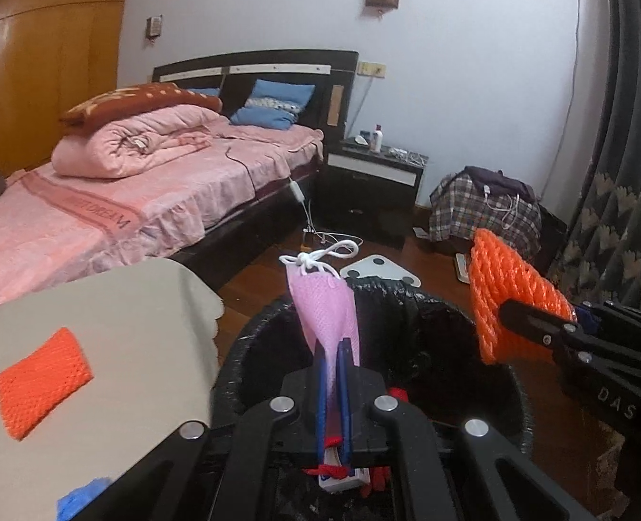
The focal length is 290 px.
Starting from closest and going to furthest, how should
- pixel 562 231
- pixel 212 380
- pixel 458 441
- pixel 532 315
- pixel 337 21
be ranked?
1. pixel 458 441
2. pixel 532 315
3. pixel 212 380
4. pixel 562 231
5. pixel 337 21

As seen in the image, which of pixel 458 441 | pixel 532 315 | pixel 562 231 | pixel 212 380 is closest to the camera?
pixel 458 441

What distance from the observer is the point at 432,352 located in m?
0.381

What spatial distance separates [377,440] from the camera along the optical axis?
0.067 metres

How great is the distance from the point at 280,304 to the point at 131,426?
216mm

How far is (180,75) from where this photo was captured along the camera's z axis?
73.89 inches

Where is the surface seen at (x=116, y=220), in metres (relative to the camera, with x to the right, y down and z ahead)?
(-0.567, -0.116, 0.659)

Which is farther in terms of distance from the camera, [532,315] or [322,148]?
[322,148]

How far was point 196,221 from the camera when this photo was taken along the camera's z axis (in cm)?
90.3

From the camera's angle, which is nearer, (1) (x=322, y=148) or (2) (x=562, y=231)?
(2) (x=562, y=231)

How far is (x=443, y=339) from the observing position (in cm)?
36.9

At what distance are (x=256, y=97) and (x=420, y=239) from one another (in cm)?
134.4

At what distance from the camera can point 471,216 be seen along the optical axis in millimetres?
1340

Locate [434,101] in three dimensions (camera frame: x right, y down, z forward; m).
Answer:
(0.638, -0.918, 1.395)

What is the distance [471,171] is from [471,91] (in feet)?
1.647

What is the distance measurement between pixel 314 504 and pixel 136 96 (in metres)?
1.273

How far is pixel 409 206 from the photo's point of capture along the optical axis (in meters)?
1.380

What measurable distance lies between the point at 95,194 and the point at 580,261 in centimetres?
207.9

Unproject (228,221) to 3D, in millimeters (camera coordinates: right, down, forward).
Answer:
(-355, -151, 1089)

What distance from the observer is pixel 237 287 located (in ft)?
3.781

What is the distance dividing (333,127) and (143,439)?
5.754 feet

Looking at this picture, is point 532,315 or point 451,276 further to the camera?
point 451,276

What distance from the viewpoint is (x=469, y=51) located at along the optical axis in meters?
1.168
